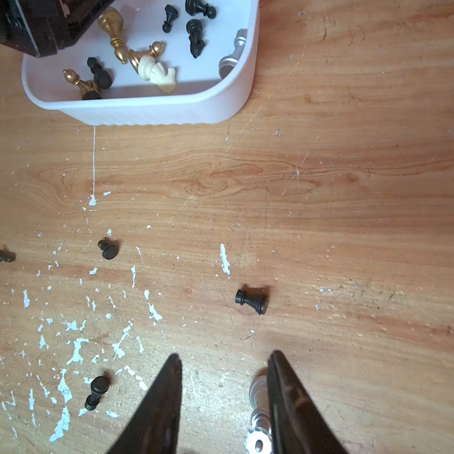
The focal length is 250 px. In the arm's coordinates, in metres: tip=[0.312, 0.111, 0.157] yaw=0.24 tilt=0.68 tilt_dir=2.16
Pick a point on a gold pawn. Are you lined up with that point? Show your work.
Gold pawn: pixel (155, 51)
Where the gripper would land if lowered vertically: (271, 308)
Error right in the image ~ -0.122 m
Error up in the image ~ 0.259 m
Image right, in the arm's axes = (cos(yaw), sin(yaw)) = (cos(0.24), sin(0.24)) = (0.971, 0.238)
Image up, in the arm's axes = (-sin(yaw), cos(yaw)) = (-0.238, 0.971)
Move = error right * image right + error up * image up = -0.122 * (0.971, 0.238) + 0.259 * (-0.238, 0.971) = (-0.180, 0.222) m
New position = tip + move = (0.312, 0.111) + (-0.180, 0.222) = (0.132, 0.333) m
Length of the move = sqrt((-0.180)**2 + 0.222**2) = 0.286 m
Lined up (within 0.02 m)? 0.286 >= 0.02, so no
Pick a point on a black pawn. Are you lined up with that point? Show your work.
Black pawn: pixel (167, 24)
Where the gripper would land if lowered vertically: (271, 308)
Error right in the image ~ -0.109 m
Error up in the image ~ 0.292 m
Image right, in the arm's axes = (cos(yaw), sin(yaw)) = (cos(0.24), sin(0.24)) = (0.971, 0.238)
Image up, in the arm's axes = (-sin(yaw), cos(yaw)) = (-0.238, 0.971)
Move = error right * image right + error up * image up = -0.109 * (0.971, 0.238) + 0.292 * (-0.238, 0.971) = (-0.175, 0.258) m
New position = tip + move = (0.312, 0.111) + (-0.175, 0.258) = (0.137, 0.369) m
Length of the move = sqrt((-0.175)**2 + 0.258**2) = 0.312 m
Lined up (within 0.02 m)? 0.312 >= 0.02, so no
